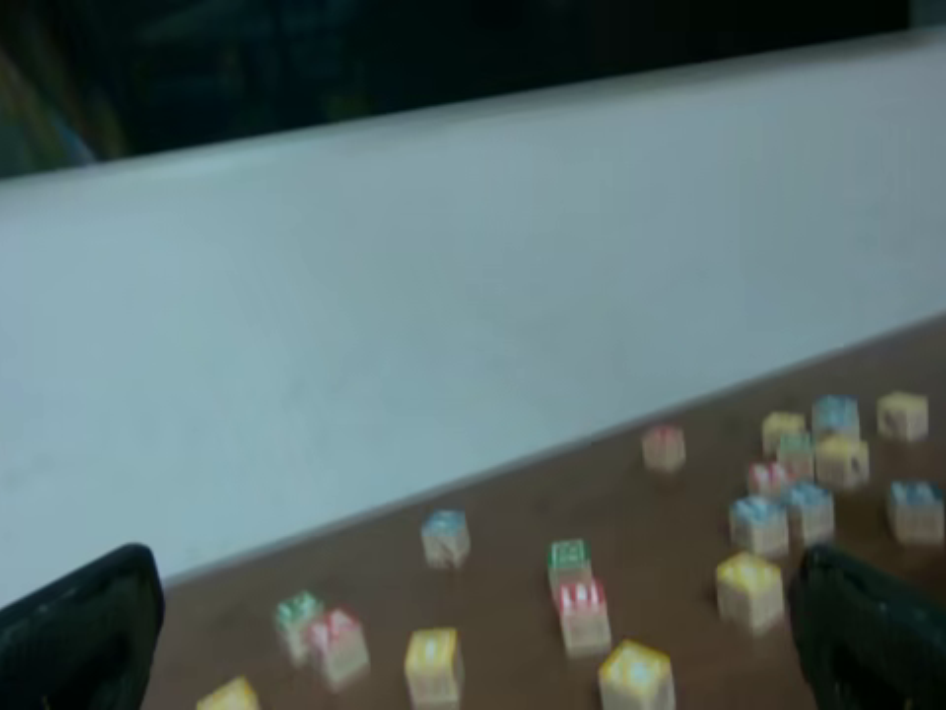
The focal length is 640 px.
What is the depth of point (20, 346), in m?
0.530
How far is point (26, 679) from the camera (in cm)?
7.2
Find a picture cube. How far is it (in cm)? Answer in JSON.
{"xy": [755, 515], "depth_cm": 46.8}
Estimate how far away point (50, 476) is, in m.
0.553
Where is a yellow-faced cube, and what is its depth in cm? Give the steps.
Pixel: (432, 661)
Edges: (406, 668), (462, 668)
Size in the image = 462 - 406 = 56 px
Actual size ~ 3.4 cm
Depth = focal length * actual size / size in the image = 640 * 3.4 / 56 = 38.9 cm
